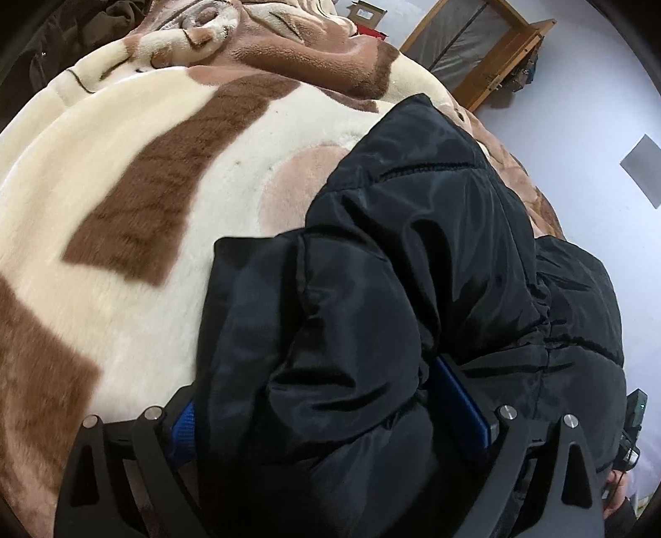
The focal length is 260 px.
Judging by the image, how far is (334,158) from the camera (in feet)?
0.70

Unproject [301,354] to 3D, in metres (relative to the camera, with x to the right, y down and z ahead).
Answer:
(-0.009, 0.027, 0.079)

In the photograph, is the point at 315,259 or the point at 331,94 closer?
the point at 315,259

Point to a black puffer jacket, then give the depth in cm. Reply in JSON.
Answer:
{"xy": [415, 270], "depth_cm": 9.6}

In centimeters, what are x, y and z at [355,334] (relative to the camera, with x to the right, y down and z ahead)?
(0.8, 2.1, 8.0)

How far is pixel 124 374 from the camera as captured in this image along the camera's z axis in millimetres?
72

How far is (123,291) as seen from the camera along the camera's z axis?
0.09 m

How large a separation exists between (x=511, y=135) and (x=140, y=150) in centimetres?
240.2

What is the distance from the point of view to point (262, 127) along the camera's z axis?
19.2cm

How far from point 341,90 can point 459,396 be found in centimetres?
43.9

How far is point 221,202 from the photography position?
0.14 meters

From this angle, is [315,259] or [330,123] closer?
[315,259]

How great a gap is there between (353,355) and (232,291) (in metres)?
0.06

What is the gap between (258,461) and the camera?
0.06 meters

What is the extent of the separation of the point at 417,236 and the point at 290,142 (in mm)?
153

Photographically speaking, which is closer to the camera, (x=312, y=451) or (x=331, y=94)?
(x=312, y=451)

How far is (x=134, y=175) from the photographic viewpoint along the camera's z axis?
119 millimetres

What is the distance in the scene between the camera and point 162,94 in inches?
6.33
